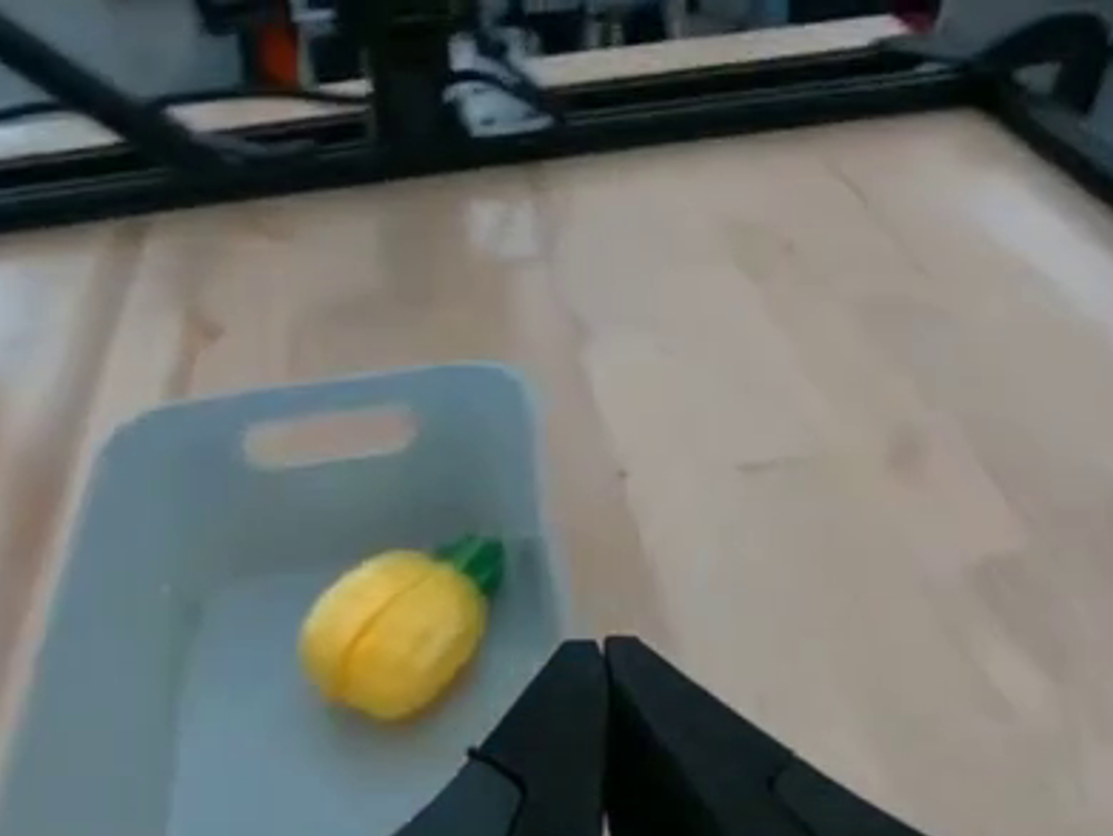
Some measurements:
### Is the yellow produce's width under 0.08 metres? True or false?
true

### Now find how far the tupperware at (161, 529) is from the yellow produce at (398, 629). Measure in meters. Round it. Just the number.
0.09

